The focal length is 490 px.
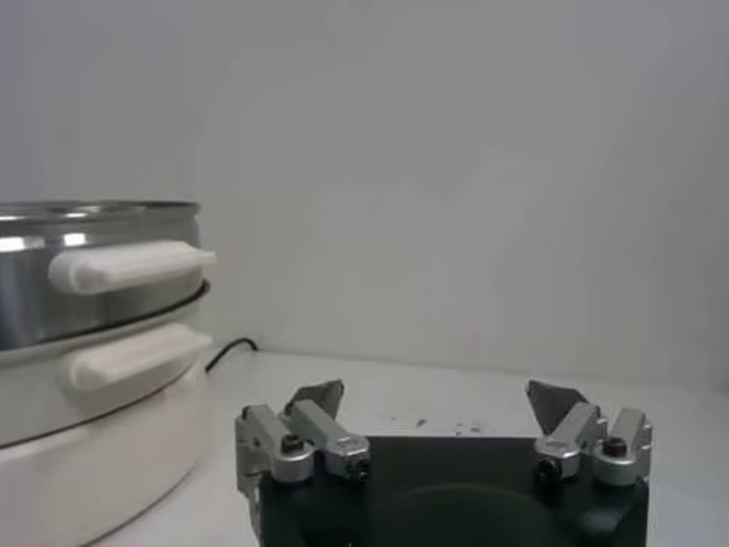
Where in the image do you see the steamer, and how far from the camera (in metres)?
(52,283), 0.295 metres

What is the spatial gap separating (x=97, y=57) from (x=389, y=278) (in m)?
0.53

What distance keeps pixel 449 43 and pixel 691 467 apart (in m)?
0.51

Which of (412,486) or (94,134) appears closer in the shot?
(412,486)

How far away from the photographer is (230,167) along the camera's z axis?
2.275ft

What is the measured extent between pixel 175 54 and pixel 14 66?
0.29m

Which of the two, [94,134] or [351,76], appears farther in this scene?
[94,134]

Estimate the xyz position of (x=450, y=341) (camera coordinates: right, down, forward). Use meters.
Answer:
(0.114, 0.089, 0.631)

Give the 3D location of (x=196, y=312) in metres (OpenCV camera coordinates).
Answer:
(-0.133, 0.032, 0.406)

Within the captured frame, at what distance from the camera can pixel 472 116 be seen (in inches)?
22.40

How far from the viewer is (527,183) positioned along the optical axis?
0.56m

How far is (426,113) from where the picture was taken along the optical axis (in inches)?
23.13

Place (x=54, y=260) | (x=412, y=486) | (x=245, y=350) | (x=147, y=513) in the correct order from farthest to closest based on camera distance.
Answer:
1. (x=245, y=350)
2. (x=147, y=513)
3. (x=54, y=260)
4. (x=412, y=486)

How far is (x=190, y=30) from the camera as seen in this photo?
0.68 meters

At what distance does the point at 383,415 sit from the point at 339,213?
0.892 ft

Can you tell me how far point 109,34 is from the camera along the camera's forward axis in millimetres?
722

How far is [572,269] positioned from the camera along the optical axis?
0.56 meters

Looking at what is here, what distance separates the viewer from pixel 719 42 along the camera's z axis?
0.47 metres
